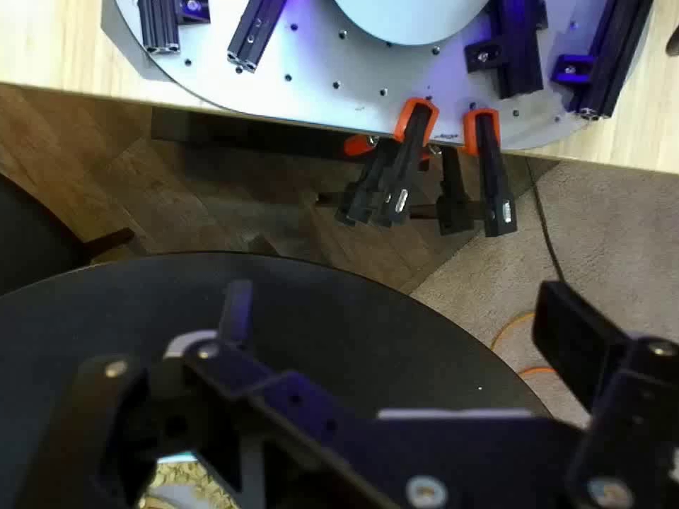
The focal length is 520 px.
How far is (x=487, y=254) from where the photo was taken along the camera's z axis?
1501 mm

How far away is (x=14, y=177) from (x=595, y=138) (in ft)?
4.260

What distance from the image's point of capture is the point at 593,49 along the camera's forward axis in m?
0.457

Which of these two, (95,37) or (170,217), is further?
(170,217)

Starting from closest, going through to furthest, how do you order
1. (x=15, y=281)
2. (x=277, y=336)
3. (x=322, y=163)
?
(x=277, y=336), (x=15, y=281), (x=322, y=163)

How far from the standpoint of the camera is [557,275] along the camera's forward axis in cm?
153.4

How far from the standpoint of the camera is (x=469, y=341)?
0.624 metres

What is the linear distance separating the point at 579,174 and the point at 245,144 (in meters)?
0.928

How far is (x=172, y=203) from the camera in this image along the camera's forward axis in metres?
1.326

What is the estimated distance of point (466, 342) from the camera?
623mm

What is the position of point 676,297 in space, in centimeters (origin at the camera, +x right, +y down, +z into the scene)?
(96.9, 12.4, 157.6)

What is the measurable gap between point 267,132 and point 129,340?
0.834 metres

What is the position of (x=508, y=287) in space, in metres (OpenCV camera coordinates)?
(0.478, 0.094, 1.520)

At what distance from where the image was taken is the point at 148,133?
50.77 inches

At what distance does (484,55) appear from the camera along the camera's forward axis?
0.441m

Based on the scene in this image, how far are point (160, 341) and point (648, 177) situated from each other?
1.464 meters

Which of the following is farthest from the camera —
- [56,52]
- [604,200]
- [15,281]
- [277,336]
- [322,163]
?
[604,200]

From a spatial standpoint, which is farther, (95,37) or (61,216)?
(61,216)

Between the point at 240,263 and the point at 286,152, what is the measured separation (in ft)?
2.549

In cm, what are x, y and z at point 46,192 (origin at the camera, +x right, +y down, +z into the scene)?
(-74.7, -15.8, 127.2)

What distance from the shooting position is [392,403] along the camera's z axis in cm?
61.5

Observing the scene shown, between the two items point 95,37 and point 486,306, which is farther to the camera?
point 486,306

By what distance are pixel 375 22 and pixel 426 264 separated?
3.610 ft
